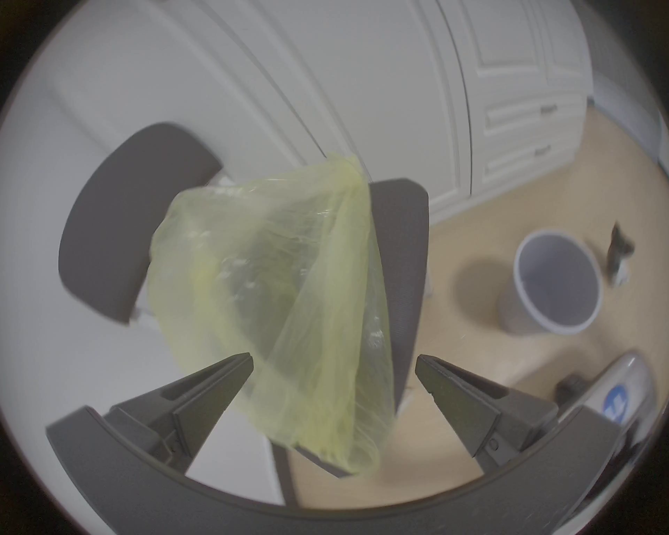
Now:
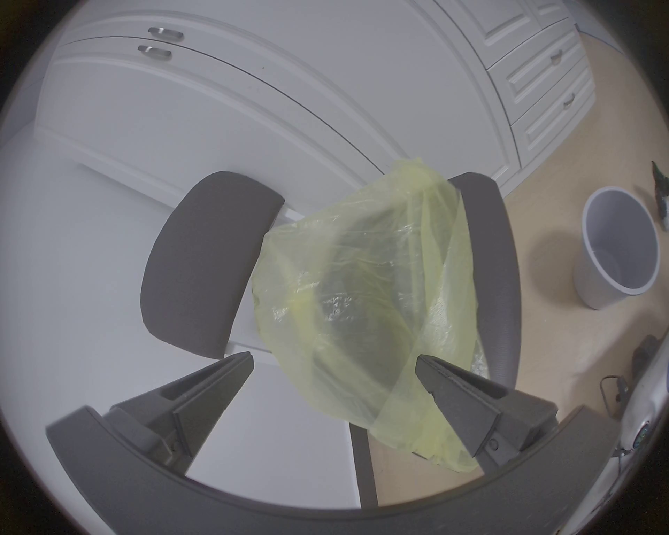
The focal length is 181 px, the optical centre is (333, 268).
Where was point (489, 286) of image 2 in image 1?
[388, 290]
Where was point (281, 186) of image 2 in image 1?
[223, 151]
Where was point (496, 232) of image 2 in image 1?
[410, 239]
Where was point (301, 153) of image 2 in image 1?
[251, 122]
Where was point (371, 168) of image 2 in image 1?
[318, 154]
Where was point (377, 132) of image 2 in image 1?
[333, 120]
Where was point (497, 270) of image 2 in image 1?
[401, 276]
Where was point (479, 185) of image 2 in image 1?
[411, 193]
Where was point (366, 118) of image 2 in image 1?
[326, 104]
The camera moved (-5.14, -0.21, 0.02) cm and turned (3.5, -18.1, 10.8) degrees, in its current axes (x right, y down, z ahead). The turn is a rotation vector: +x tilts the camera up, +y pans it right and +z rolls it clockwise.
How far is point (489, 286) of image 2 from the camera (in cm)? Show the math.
Same point in image 1: (388, 290)
Lens distortion: too large to triangulate
Estimated depth ≈ 15.9 cm
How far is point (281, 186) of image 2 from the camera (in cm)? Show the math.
Same point in image 1: (223, 151)
Lens distortion: too large to triangulate
Estimated depth ≈ 41.3 cm
